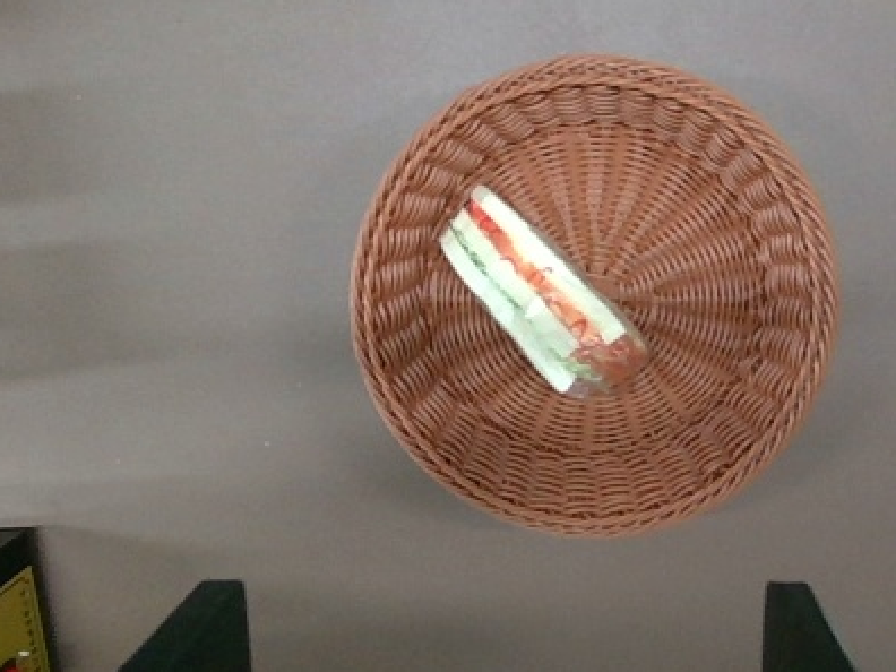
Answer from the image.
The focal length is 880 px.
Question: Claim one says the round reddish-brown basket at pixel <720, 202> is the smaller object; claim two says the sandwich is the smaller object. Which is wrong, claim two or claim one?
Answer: claim one

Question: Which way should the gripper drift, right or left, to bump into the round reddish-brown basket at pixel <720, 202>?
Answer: right

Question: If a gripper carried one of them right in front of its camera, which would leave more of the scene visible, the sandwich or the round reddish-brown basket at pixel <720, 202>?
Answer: the sandwich

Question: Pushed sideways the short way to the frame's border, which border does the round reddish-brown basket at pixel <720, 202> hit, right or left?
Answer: right

